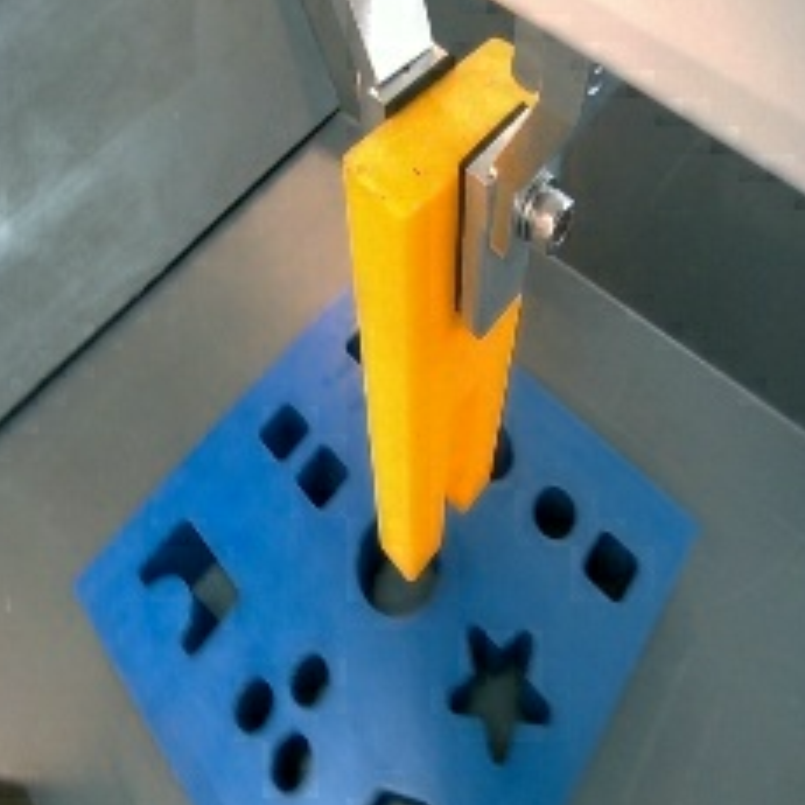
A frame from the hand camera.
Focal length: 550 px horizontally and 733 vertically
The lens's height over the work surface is 313 millimetres.
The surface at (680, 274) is 35 millimetres above the work surface.
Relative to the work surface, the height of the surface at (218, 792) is 49 millimetres.
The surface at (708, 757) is 0 millimetres above the work surface.
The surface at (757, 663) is 0 millimetres above the work surface.
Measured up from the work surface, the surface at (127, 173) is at 46 millimetres.
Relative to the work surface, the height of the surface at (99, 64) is 87 millimetres.
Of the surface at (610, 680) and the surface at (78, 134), the surface at (78, 134) is higher.
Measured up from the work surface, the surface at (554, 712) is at 49 millimetres.
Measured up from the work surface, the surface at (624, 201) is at 52 millimetres.
